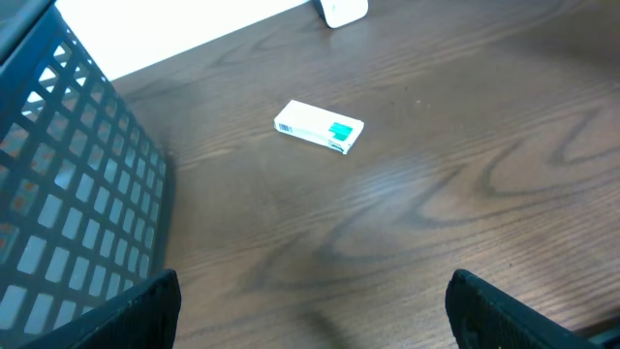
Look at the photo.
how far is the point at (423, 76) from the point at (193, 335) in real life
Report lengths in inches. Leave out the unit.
19.2
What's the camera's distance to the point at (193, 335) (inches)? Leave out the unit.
13.9
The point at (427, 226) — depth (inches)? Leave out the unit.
14.6
